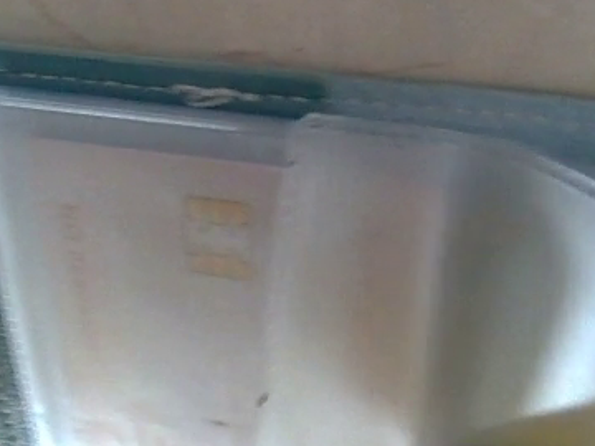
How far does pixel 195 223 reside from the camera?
8.7cm

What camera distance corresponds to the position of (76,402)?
4.26 inches

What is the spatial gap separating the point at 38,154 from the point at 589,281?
7.4 centimetres

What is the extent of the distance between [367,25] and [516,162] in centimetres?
2.3

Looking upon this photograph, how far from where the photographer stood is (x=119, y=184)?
8.8 cm

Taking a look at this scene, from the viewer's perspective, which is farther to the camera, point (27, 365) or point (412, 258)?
point (27, 365)

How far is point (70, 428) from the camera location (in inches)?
4.40

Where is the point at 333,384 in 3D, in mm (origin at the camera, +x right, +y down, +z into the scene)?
(5, 23, 93)

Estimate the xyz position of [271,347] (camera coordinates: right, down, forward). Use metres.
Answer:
(-0.004, 0.018, 0.092)

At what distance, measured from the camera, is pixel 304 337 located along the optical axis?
0.090 meters

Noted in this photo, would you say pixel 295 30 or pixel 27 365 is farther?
pixel 27 365

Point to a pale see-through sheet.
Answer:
(377, 276)

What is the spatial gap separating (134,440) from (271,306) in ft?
0.128

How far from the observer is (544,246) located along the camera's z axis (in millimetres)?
78

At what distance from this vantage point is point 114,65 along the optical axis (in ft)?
0.276

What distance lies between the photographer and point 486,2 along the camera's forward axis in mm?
72
